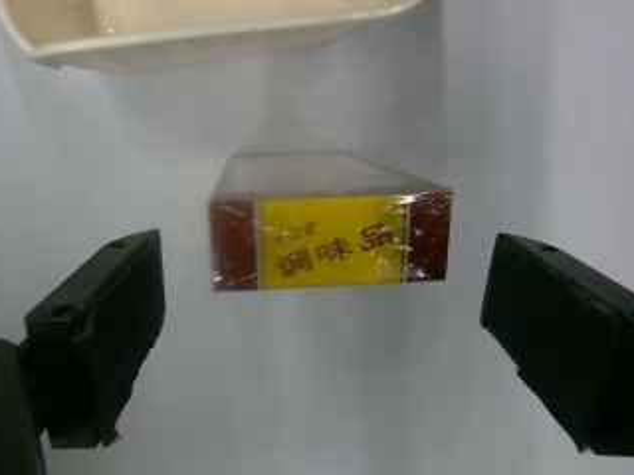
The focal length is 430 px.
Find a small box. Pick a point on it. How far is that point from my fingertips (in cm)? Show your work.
Where the fingertips would meet: pixel (314, 262), depth ≈ 11.2 cm
Small box: pixel (325, 220), depth ≈ 10.2 cm
Forward = object depth − fingertip depth = 10.2 − 11.2 = -1.0 cm
Right of the fingertips ≈ 0.2 cm
Down from the fingertips ≈ -1.0 cm
Straight-line distance = √(forward² + right² + down²) = √((-1.0)² + 0.2² + (-1.0)²) = 1.4 cm
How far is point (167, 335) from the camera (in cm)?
23.7
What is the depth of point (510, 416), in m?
0.27
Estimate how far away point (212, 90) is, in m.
0.21
